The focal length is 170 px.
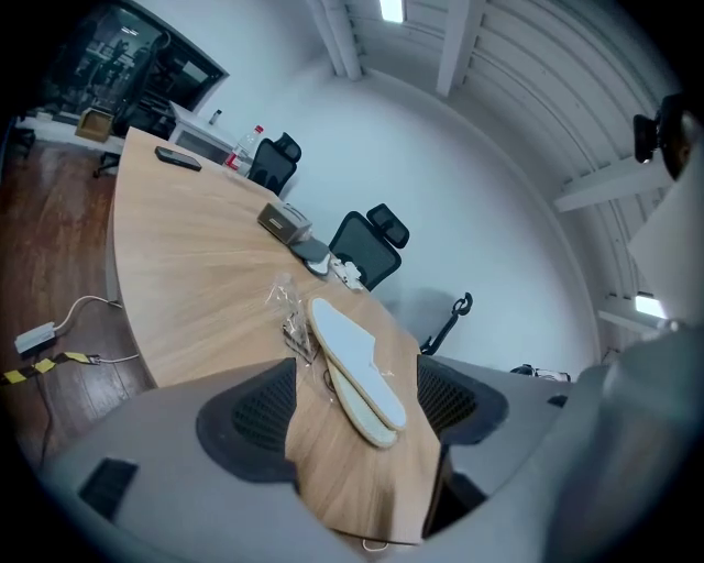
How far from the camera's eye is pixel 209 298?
17.1 centimetres

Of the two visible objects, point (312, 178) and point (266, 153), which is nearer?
point (266, 153)

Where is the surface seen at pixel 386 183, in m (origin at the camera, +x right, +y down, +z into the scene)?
(0.324, -0.968, 1.503)

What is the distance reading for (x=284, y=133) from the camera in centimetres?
111.2

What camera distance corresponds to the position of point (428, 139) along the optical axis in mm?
1347

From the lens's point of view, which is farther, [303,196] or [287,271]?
[303,196]

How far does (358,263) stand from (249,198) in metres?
0.782

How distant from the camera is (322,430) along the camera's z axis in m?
0.155

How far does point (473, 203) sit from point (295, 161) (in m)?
1.822

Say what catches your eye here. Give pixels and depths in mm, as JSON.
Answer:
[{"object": "slippers", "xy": [345, 357], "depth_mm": 248}]

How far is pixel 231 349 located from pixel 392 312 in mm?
1588

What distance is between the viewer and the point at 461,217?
1.399 metres

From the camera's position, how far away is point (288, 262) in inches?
16.38

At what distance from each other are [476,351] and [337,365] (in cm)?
195.4

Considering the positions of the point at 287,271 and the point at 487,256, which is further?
the point at 487,256

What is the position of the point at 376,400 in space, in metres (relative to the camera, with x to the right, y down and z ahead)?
(0.034, 0.183, 0.218)

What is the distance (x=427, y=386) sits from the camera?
76 millimetres

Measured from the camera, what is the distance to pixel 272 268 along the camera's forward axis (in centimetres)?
33.6
